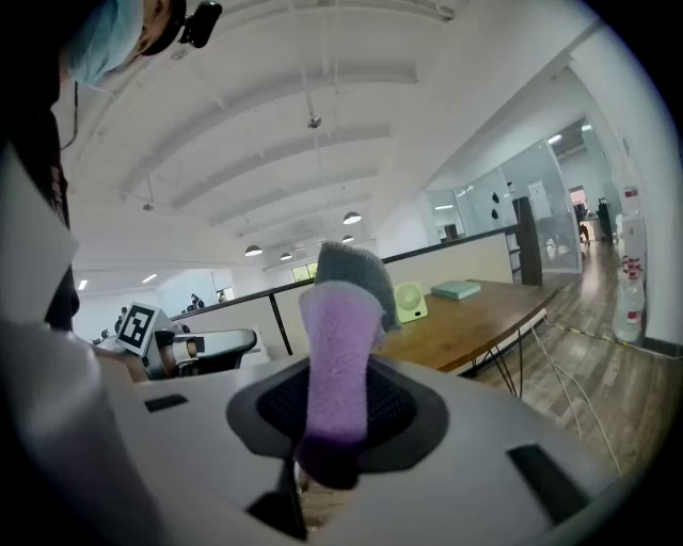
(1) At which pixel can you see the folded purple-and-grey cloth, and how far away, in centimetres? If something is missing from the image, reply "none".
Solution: (342, 341), 9 centimeters
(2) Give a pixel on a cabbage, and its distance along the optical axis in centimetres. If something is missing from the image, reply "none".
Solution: none
